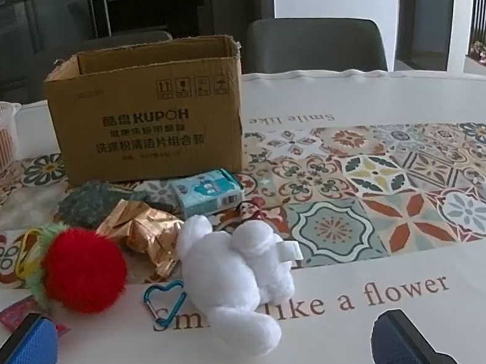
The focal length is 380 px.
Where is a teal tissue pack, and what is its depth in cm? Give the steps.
Position in the image: (208, 189)
Opposite edges: (178, 200), (240, 186)
Span in pixels = √((240 - 178)² + (200 - 186)²) = 64 px
True span ≈ 7.0 cm
Distance from the camera = focal length × true span / span in pixels = 380 × 7.0 / 64 = 41.6 cm
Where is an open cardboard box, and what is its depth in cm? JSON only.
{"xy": [145, 115], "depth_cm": 43.5}
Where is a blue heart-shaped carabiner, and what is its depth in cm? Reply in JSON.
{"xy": [164, 295], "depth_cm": 33.8}
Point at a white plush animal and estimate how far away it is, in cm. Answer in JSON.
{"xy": [239, 283], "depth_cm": 28.5}
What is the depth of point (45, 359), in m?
0.100
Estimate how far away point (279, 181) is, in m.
0.472
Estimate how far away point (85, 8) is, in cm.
151.0
